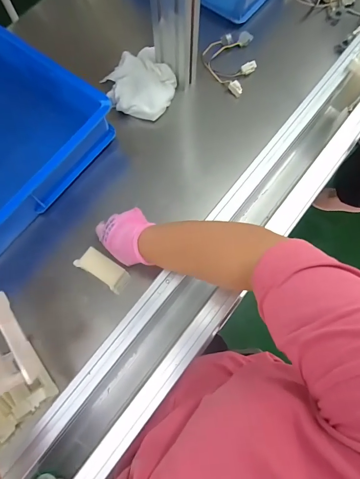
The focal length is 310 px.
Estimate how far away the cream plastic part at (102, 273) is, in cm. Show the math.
Endpoints: (82, 255), (126, 285)
Actual size ≈ 8.8 cm
Size in pixels = √((126 - 82)² + (285 - 255)²) = 53 px
Depth = focal length · actual size / size in pixels = 310 · 8.8 / 53 = 51.5 cm
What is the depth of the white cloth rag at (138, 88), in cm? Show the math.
Endpoints: (154, 48), (111, 102)
Actual size ≈ 14.6 cm
Size in pixels = √((154 - 111)² + (102 - 48)²) = 69 px
Depth = focal length · actual size / size in pixels = 310 · 14.6 / 69 = 65.6 cm
